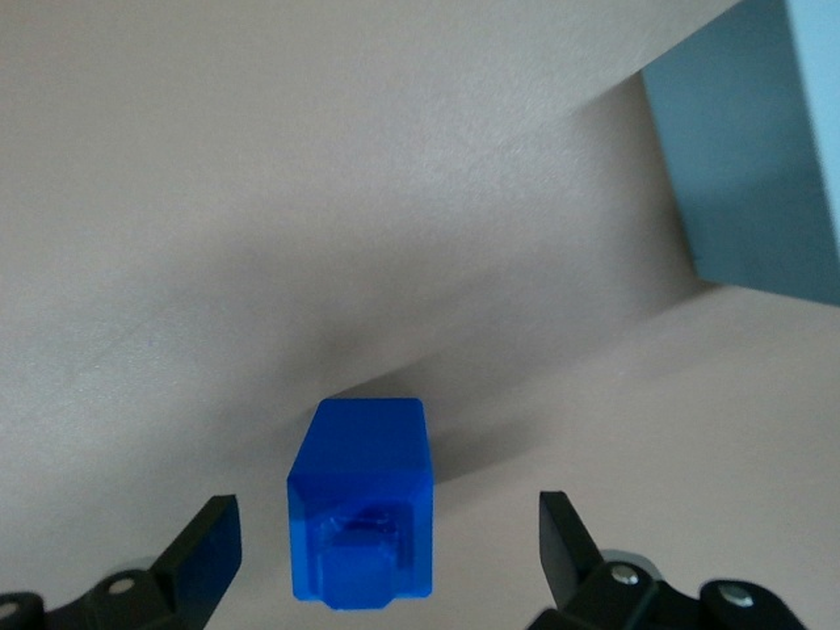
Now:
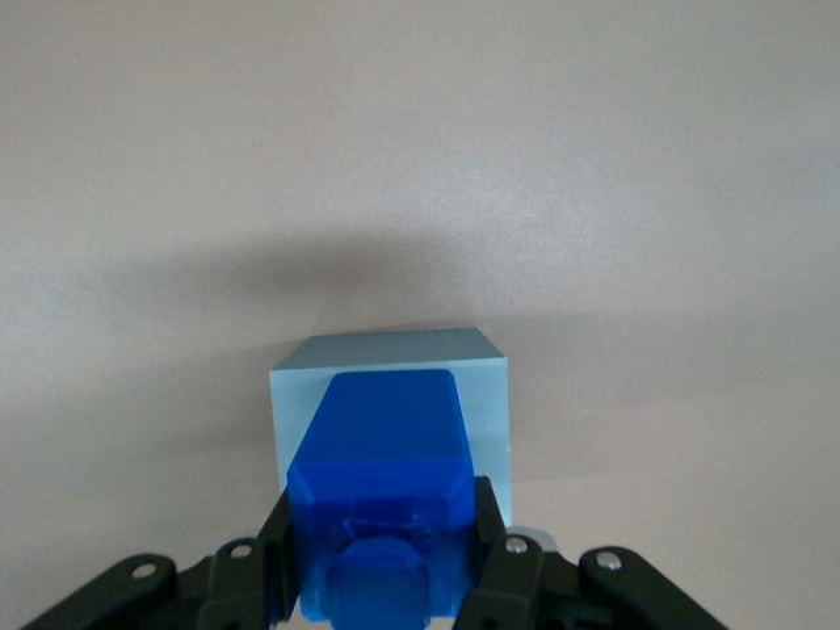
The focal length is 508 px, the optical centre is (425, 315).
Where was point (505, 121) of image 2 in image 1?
out of view
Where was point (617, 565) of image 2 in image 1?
on the gripper
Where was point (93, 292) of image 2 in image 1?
[345, 98]
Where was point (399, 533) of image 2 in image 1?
moved
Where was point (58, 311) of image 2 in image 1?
[309, 138]
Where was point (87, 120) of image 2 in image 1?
out of view
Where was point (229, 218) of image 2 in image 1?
out of view
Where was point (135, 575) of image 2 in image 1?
on the gripper
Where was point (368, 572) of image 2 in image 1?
moved
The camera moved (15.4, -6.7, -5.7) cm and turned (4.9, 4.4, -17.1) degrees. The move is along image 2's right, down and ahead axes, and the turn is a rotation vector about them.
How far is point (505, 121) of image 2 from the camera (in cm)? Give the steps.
Match in image 1: out of view, so can't triangulate
Depth by eye ≈ 27.1 cm
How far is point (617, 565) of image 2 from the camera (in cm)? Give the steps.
Match in image 1: it moves with the camera, so can't triangulate
Depth by eye ≈ 9.7 cm
